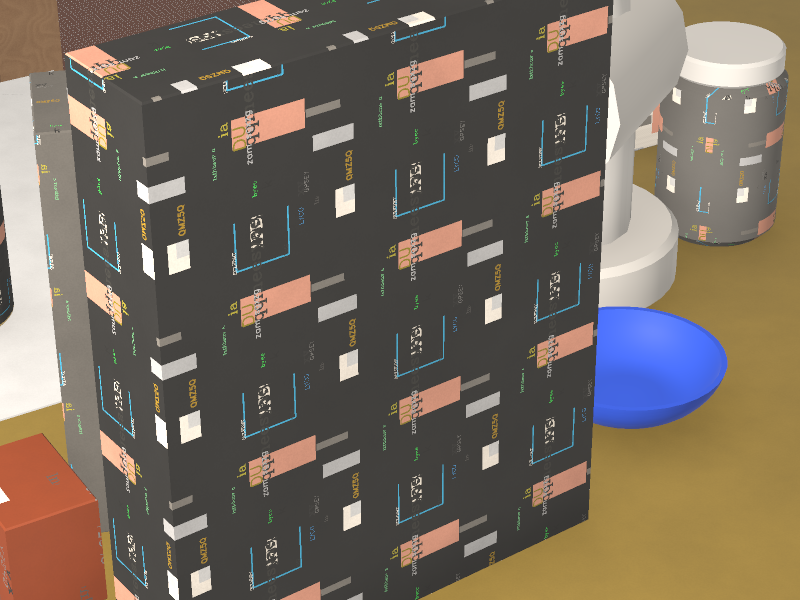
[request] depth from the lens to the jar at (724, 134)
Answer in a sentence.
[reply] That's 1.190m.
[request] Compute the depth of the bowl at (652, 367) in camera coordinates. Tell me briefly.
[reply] Estimated at 1.105m.
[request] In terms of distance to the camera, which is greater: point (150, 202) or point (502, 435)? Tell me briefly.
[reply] point (502, 435)
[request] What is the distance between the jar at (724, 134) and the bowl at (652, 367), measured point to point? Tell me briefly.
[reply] Estimated: 0.165m.
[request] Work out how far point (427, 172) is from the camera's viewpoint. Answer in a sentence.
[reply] I'd estimate 0.836m.
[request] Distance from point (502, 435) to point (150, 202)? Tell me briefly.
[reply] About 0.242m apart.
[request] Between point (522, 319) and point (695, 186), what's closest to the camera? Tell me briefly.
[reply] point (522, 319)
